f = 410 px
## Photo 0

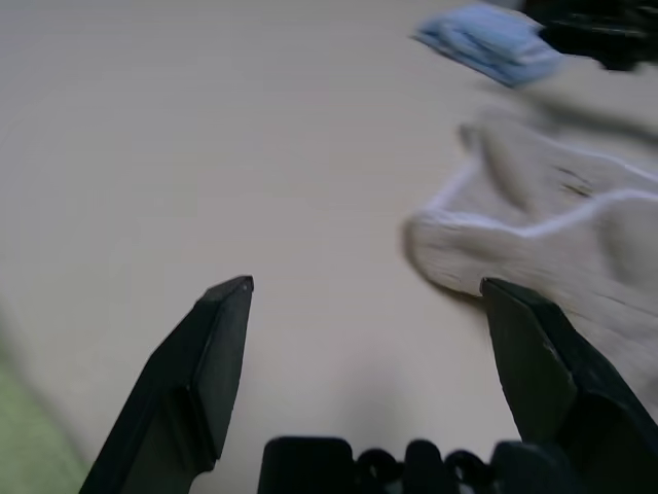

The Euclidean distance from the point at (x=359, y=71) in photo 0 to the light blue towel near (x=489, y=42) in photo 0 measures 16.4 centimeters.
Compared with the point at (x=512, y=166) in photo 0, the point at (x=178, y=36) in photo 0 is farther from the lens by 12.0 centimeters.
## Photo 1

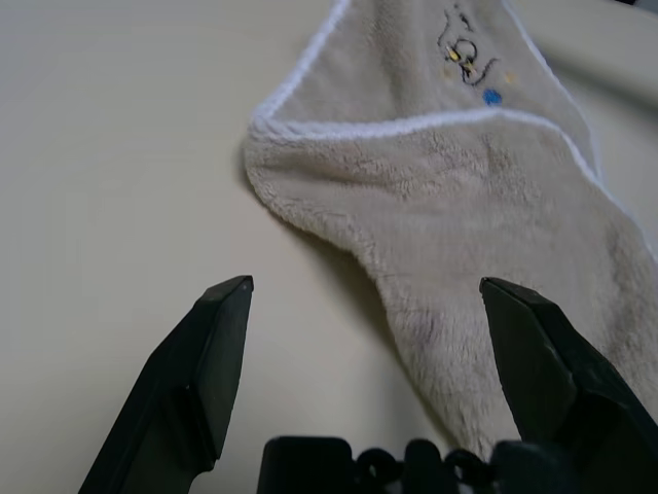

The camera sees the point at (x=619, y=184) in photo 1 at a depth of 28.1 centimeters.
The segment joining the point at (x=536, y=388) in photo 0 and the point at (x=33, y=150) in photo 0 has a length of 36.4 centimeters.
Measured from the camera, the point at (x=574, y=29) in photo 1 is 48.1 centimeters away.
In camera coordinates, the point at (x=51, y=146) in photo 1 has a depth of 22.3 centimeters.
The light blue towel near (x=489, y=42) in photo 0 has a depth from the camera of 48.3 centimeters.
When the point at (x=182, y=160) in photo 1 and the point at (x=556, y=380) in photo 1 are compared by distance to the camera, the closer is the point at (x=556, y=380) in photo 1.
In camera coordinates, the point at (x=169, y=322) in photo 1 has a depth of 16.5 centimeters.
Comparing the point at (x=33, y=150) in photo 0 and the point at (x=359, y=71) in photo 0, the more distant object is the point at (x=359, y=71) in photo 0.
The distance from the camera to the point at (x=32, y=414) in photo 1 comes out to 13.8 centimeters.
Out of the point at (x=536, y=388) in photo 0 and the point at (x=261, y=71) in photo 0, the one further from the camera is the point at (x=261, y=71) in photo 0.
